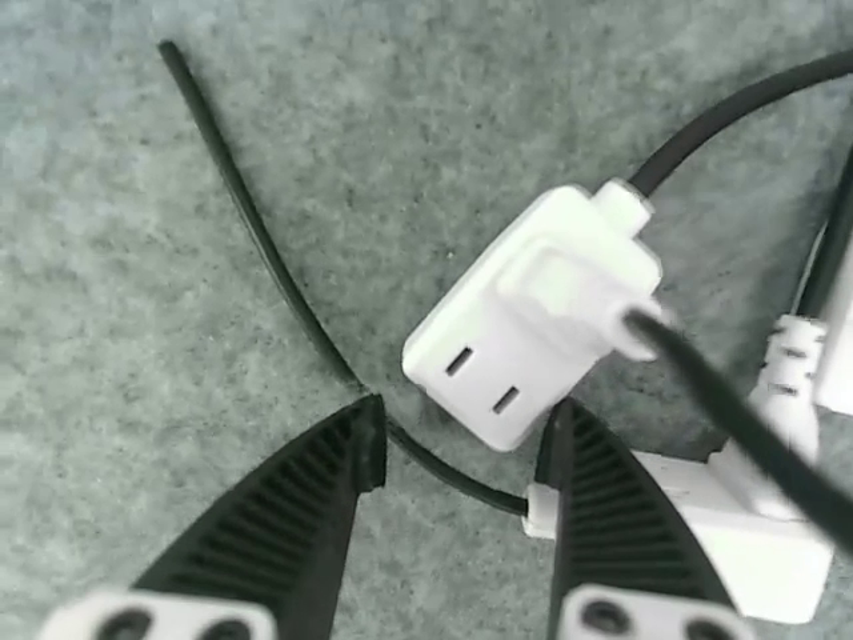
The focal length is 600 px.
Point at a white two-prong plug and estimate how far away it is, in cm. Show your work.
Location: (528, 320)
Endpoints: (455, 416), (634, 238)
Size in pixels = sqrt((634 - 455)^2 + (416 - 238)^2) = 252 px
True size: about 5.1 cm
Depth = focal length * true size / size in pixels = 600 * 5.1 / 252 = 12.1 cm
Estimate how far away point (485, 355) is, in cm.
12.3
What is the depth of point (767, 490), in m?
0.116
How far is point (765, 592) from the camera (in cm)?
11.5
